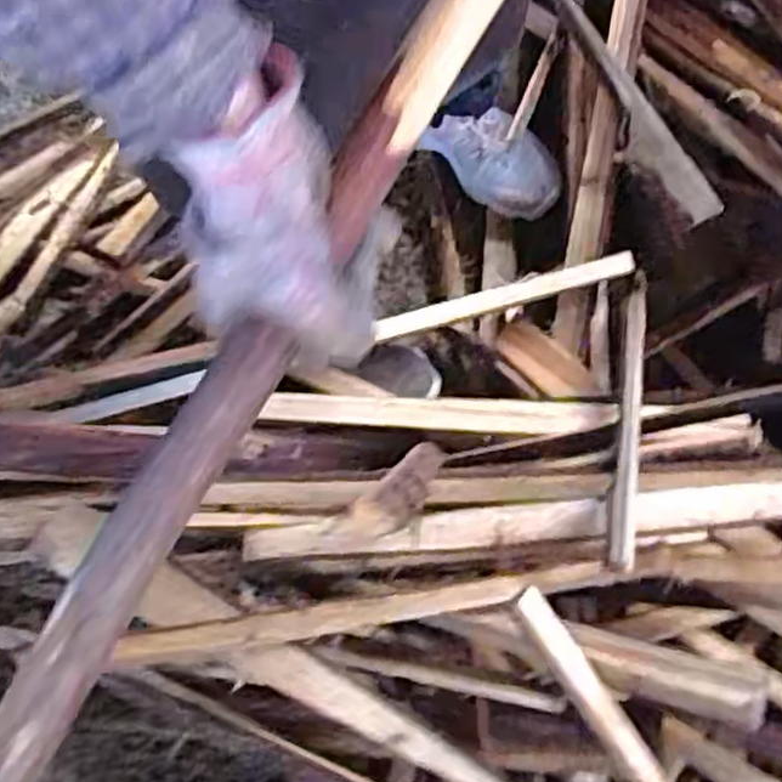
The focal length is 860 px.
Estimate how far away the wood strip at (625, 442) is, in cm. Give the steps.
Edge pixels: (636, 276), (617, 574)
Real size: about 25.8 cm
Apparent size = sqrt((636 - 617)^2 + (574 - 276)^2) = 299 px
Distance = focal length * real size / apparent size = 860 * 25.8 / 299 = 74.2 cm
